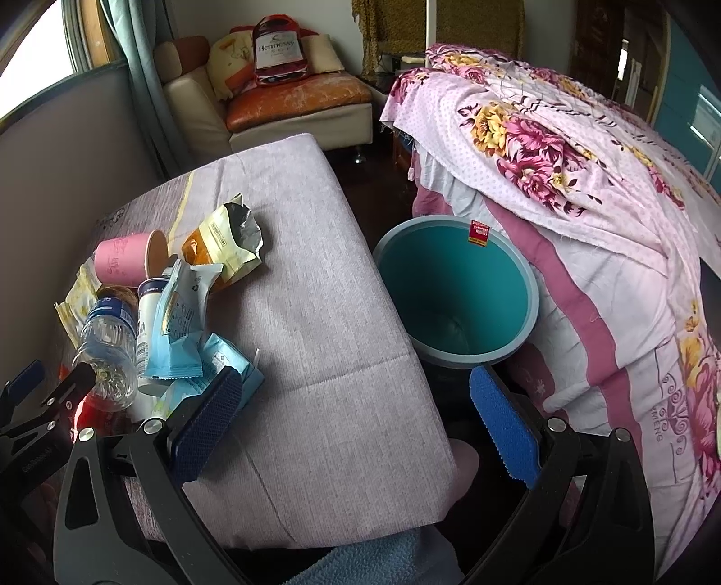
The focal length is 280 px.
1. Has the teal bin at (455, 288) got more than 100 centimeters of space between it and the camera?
no
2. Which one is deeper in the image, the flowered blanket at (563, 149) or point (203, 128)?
point (203, 128)
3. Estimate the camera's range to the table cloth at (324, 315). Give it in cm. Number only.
25
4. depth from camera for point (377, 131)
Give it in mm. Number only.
1354
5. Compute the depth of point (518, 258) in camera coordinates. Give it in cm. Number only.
35
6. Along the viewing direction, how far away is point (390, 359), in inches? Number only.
9
